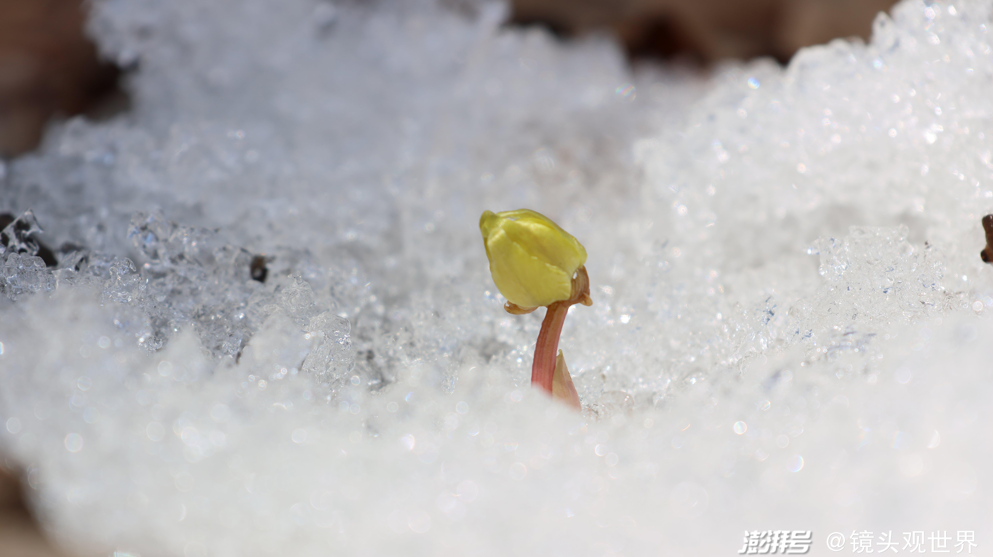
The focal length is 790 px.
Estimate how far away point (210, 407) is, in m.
0.084
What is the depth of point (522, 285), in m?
0.090
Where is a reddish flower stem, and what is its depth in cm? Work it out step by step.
Pixel: (556, 331)
Endpoints: (533, 385), (583, 266)
Size in pixels = sqrt((583 - 533)^2 + (385 - 266)^2) = 129 px
Physical size ≈ 1.5 cm
Distance from the camera = focal length * physical size / size in pixels = 790 * 1.5 / 129 = 9.2 cm
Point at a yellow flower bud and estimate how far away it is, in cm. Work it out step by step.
Pixel: (530, 256)
Endpoints: (485, 211), (570, 295)
Size in pixels = sqrt((570 - 485)^2 + (295 - 211)^2) = 120 px
Physical size ≈ 1.4 cm
Distance from the camera = focal length * physical size / size in pixels = 790 * 1.4 / 120 = 9.2 cm
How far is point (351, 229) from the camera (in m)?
0.130
